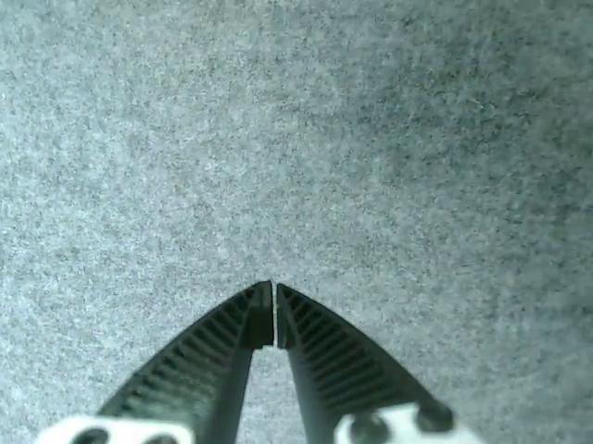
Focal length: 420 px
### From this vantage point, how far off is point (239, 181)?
21.3 centimetres

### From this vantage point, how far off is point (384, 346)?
21.9 centimetres

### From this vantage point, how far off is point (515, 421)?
21.6 centimetres

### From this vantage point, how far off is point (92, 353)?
24.7 centimetres

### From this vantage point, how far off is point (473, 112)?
19.0 centimetres

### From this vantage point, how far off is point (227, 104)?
20.7 centimetres

